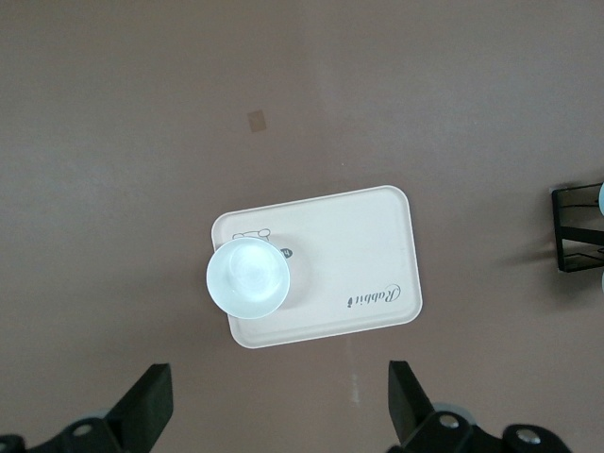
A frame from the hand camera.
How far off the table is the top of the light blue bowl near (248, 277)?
4.7cm

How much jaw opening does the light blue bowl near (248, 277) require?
11.9cm

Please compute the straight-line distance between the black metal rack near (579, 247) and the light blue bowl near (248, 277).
51.9cm

